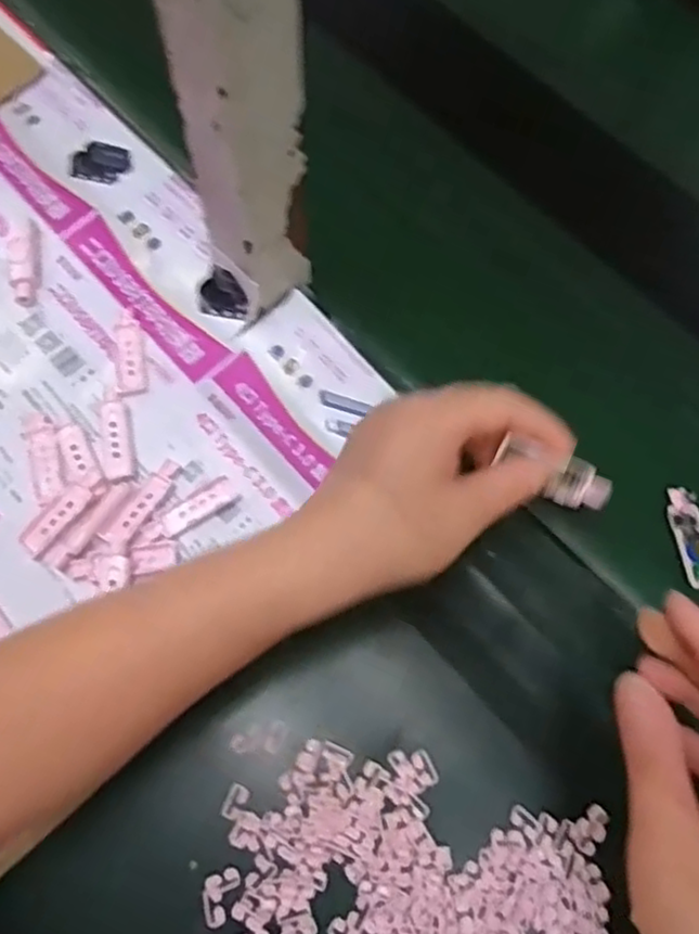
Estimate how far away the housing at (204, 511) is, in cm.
39.5
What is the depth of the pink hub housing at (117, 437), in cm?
40.6
